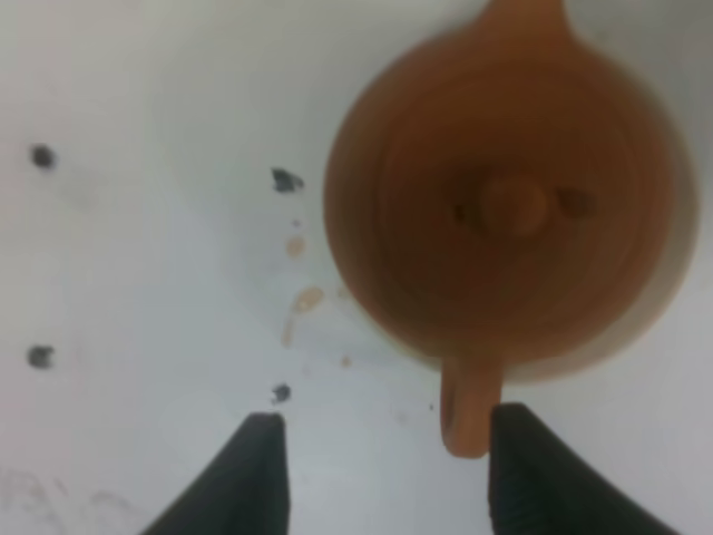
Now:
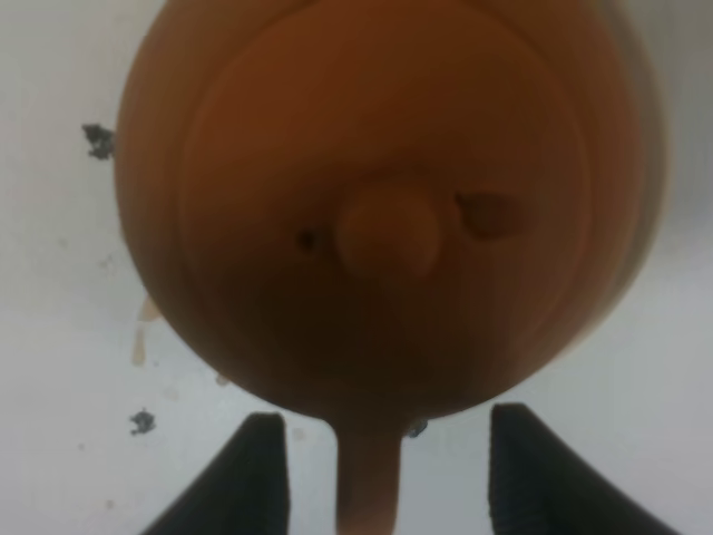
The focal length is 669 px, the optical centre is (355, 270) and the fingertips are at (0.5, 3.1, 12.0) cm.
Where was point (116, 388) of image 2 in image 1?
[265, 363]
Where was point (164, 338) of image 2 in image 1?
[307, 326]
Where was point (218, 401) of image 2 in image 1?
[341, 381]
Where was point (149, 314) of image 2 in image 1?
[299, 308]
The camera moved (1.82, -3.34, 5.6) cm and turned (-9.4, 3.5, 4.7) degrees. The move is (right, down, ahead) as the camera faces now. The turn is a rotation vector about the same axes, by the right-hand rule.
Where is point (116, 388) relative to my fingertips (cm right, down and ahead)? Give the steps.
Match in image 1: (265, 363)
Lens distortion: small
Without the rotation = (265, 363) rotated by (9.4, -3.5, -4.7) degrees = (228, 262)
Disparity in y = 262 - 388 = -126 px
Pixels from centre = 262 - 270 = -8 px
Depth = (focal length * move down - pixels from centre * move ahead) / disparity = (669 * (-3.34) - (-8) * 5.6) / (-126) = (-2234.46 - (-44.8)) / (-126) = -2189.66 / (-126) = 17.4 cm
Right of the camera = (x - centre x) * depth / focal length = (116 - 355) * 17.4 / 669 = -6.2 cm
Down from the camera = (y - centre y) * depth / focal length = (388 - 270) * 17.4 / 669 = 3.1 cm
Offset = (right, down, depth) - fingertips = (-6.2, 3.1, 17.4) - (0.5, 3.1, 12.0) = (-6.7, 0.0, 5.4) cm
Between the fingers? no
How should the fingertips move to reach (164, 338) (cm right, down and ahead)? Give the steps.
Match in image 1: (307, 326)
Lens distortion: small
Without the rotation = (307, 326) rotated by (9.4, -3.5, -4.7) degrees = (266, 222)
Disparity in y = 222 - 338 = -116 px
Pixels from centre = 222 - 270 = -48 px
Depth = (focal length * move down - pixels from centre * move ahead) / disparity = (669 * (-3.34) - (-48) * 5.6) / (-116) = (-2234.46 - (-268.8)) / (-116) = -1965.66 / (-116) = 16.9 cm
Right of the camera = (x - centre x) * depth / focal length = (164 - 355) * 16.9 / 669 = -4.8 cm
Down from the camera = (y - centre y) * depth / focal length = (338 - 270) * 16.9 / 669 = 1.7 cm
Offset = (right, down, depth) - fingertips = (-4.8, 1.7, 16.9) - (0.5, 3.1, 12.0) = (-5.3, -1.4, 4.9) cm
Between the fingers? no
